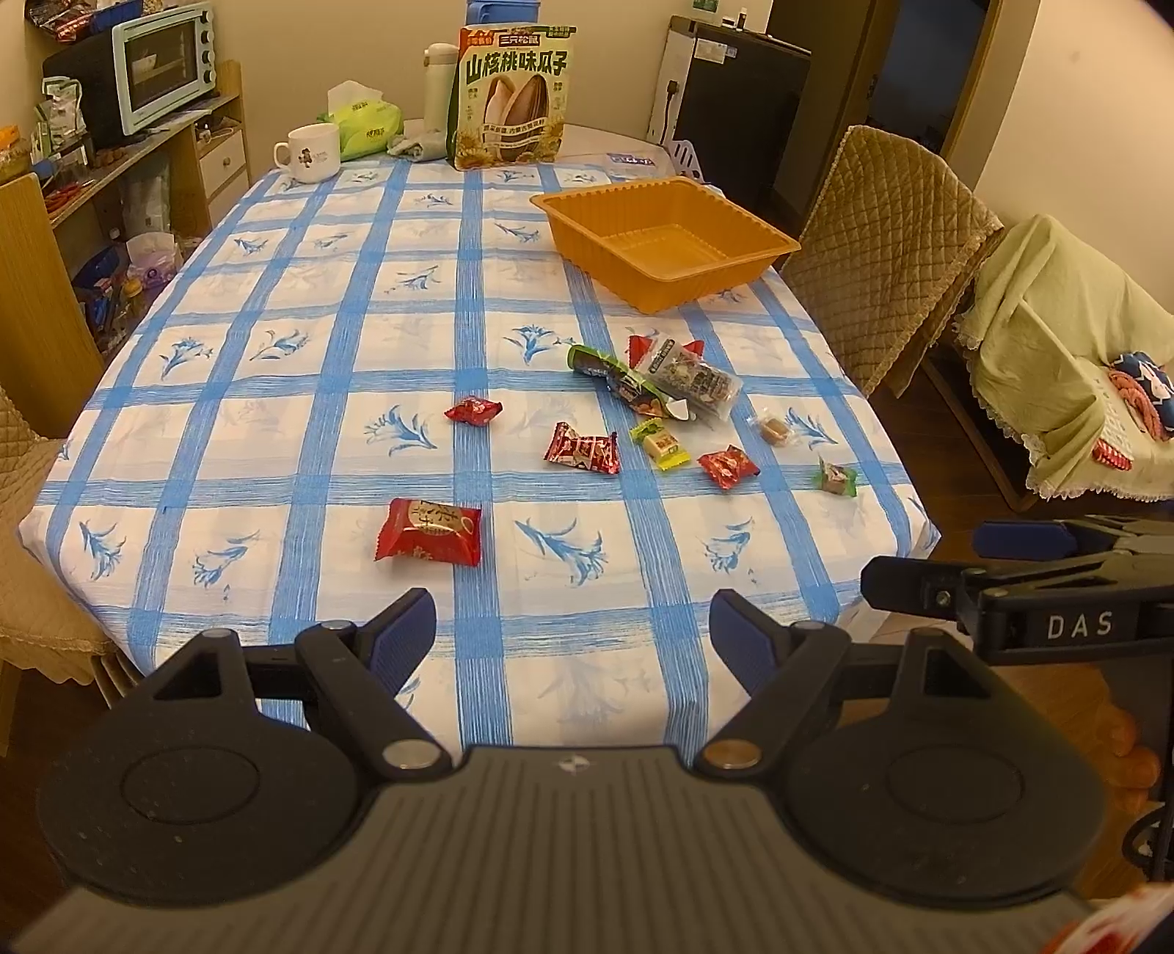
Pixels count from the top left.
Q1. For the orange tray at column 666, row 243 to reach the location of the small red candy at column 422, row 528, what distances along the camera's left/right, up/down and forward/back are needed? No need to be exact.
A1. 9 inches to the left; 13 inches down; 14 inches back

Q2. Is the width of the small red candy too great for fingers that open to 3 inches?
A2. no

